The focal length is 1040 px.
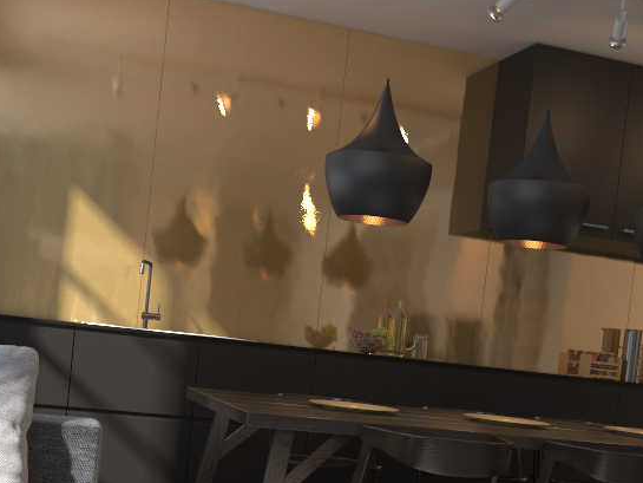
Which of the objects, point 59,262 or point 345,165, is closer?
point 345,165

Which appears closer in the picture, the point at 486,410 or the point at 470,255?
the point at 486,410

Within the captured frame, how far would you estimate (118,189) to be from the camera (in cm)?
596

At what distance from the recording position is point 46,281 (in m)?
5.81

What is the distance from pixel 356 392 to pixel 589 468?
7.47 ft

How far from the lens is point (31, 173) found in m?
5.83

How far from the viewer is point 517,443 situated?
358 cm

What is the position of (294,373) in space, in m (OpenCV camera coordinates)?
(-0.14, 0.70, 5.48)

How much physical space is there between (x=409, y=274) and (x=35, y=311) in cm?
224

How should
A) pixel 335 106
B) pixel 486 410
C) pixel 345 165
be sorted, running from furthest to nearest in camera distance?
pixel 335 106 > pixel 486 410 > pixel 345 165

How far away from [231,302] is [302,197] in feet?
2.48

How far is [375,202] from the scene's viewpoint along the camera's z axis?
3.91 m

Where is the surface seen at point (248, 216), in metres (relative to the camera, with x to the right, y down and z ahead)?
(-0.43, -0.14, 6.18)

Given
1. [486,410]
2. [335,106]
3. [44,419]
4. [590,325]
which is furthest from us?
[590,325]

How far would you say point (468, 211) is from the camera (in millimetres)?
6614

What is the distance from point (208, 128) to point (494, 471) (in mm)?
3409

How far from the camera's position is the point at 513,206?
13.6 feet

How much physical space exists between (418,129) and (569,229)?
8.19 feet

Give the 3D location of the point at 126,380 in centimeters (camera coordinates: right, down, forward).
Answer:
(-98, 70, 522)

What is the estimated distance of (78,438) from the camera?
2678mm

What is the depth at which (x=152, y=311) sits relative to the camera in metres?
5.98

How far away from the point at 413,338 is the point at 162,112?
2.01 meters

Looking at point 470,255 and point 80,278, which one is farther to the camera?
point 470,255
